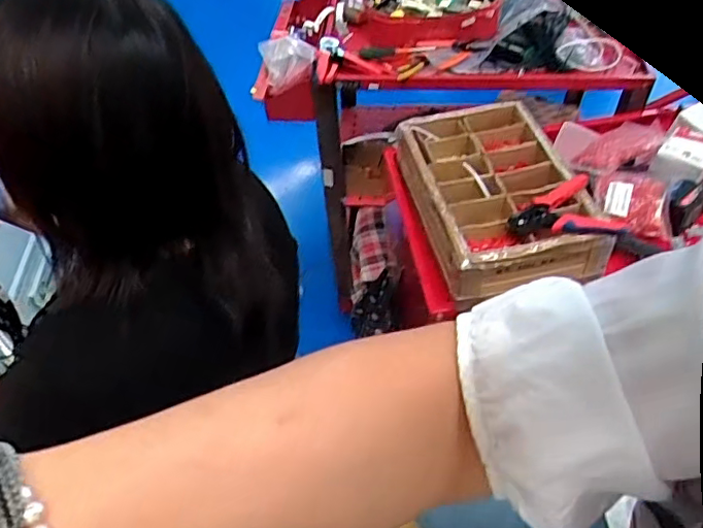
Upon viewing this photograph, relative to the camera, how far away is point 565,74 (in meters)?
1.31

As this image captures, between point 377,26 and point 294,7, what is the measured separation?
1.342 feet

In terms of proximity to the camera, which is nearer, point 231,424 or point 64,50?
point 231,424

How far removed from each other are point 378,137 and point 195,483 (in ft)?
5.24

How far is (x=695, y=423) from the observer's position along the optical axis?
22.1 cm

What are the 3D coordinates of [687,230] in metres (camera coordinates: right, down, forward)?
(0.600, -0.060, 1.098)

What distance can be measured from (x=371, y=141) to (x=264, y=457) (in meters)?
1.54

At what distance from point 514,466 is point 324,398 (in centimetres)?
8.5

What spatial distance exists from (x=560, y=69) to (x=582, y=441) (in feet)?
4.12

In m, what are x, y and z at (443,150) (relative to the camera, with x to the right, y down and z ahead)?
(0.174, -0.214, 1.154)

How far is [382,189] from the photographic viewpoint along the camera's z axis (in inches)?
63.00

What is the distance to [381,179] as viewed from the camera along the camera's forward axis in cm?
157.2

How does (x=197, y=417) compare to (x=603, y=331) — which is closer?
(x=197, y=417)

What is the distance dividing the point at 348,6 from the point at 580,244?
0.94 meters

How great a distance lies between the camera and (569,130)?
1279mm

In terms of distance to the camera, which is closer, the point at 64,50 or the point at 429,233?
the point at 64,50

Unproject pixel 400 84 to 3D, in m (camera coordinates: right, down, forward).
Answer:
(0.109, -0.399, 1.362)

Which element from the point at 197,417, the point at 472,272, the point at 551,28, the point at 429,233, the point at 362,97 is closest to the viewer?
the point at 197,417

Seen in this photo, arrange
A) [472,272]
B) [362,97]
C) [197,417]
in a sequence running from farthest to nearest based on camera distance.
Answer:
[362,97]
[472,272]
[197,417]

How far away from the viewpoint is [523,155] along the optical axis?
1135 mm

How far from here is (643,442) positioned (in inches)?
8.96

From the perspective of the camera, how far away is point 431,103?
1.80 meters

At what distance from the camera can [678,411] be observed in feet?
0.73
